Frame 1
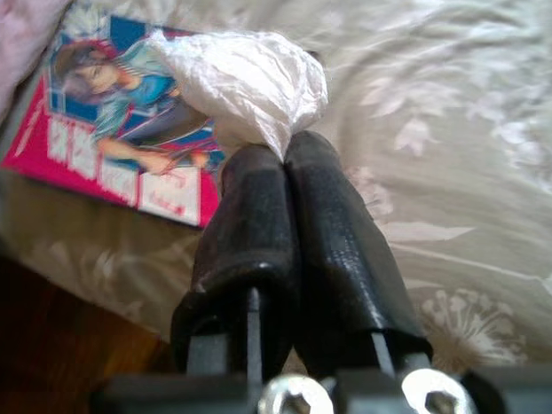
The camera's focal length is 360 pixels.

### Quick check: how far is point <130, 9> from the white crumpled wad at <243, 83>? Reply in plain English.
My estimate is 28.6 cm.

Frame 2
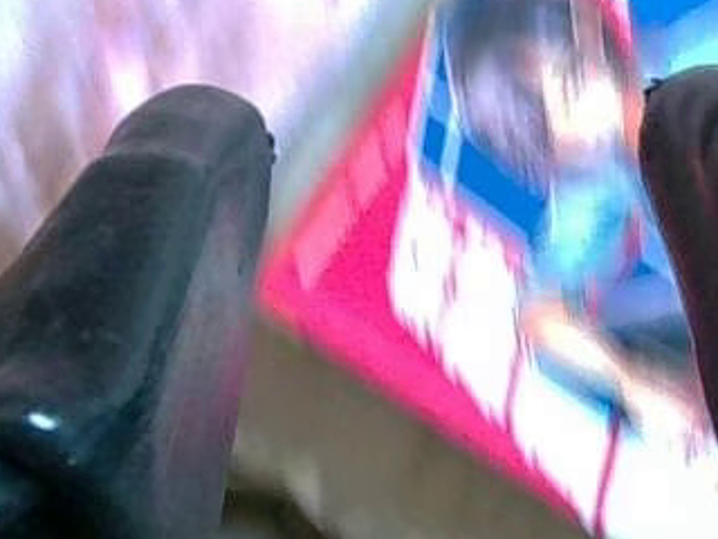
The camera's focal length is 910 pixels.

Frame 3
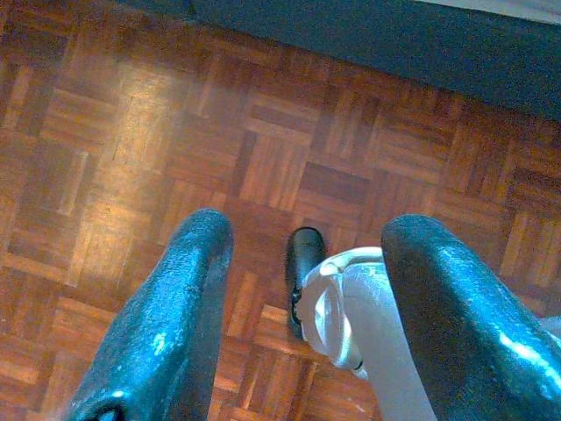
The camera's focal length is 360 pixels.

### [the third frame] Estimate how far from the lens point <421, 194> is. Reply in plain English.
Its depth is about 67.2 cm.

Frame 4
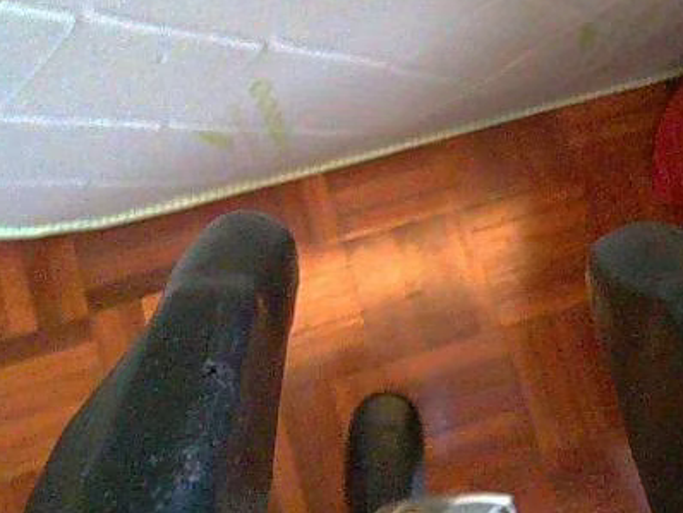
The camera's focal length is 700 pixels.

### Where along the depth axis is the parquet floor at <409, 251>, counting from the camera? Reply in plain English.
69.1 cm or so.

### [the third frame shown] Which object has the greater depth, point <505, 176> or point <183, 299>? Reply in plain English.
point <505, 176>

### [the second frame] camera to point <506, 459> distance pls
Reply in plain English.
Looks like 23.6 cm.

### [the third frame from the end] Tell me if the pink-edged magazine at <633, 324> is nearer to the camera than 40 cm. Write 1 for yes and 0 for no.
1

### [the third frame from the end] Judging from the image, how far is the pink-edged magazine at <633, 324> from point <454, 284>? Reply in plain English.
Straight line: 4.7 cm.

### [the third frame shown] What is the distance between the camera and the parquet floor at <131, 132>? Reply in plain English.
Roughly 68.0 cm from the viewpoint.

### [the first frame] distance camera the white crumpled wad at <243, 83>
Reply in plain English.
Somewhere near 8.7 cm.

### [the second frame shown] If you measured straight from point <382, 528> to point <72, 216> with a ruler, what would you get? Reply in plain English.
Just about 19.4 cm.

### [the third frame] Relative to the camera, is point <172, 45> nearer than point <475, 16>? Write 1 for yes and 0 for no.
0

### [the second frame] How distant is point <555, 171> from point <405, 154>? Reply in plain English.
They're about 3.8 cm apart.

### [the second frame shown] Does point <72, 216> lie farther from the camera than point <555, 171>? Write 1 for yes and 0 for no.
0

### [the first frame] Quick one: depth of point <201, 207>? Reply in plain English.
About 25.0 cm from the camera.

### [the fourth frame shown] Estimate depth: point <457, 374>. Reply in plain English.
It's about 67.8 cm away.

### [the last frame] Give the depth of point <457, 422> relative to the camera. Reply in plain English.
It's roughly 67.3 cm from the lens.

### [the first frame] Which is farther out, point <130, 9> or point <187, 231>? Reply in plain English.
Farther: point <130, 9>

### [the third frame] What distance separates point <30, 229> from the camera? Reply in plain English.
I'd say 69.2 cm.

